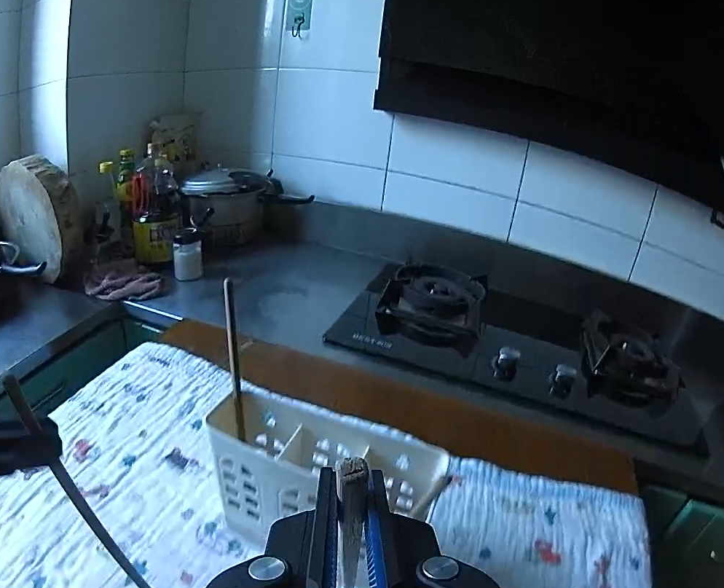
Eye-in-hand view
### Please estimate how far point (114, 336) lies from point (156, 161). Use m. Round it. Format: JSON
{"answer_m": 0.40}

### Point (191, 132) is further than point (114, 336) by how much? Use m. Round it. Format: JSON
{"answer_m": 0.37}

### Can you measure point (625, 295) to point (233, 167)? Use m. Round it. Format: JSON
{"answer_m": 1.12}

